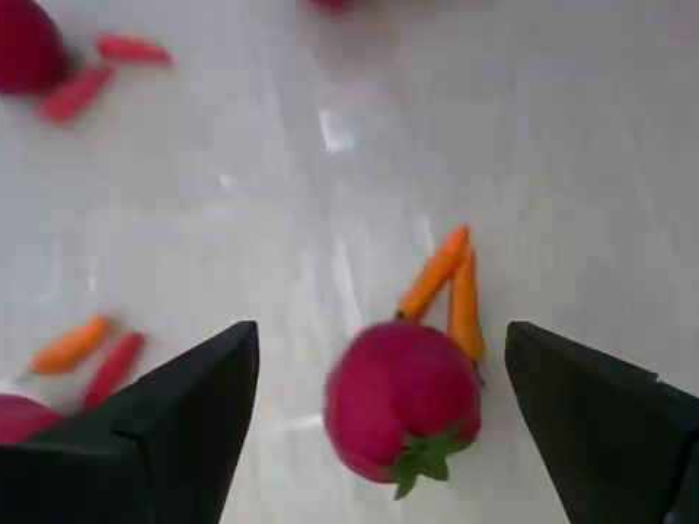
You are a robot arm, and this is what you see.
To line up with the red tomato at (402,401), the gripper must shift right.
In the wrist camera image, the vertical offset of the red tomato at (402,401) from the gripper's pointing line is 0.051m down.
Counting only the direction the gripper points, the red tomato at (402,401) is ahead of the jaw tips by 0.051m.
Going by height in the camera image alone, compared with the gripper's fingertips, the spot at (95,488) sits lower.
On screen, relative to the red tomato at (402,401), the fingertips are higher.
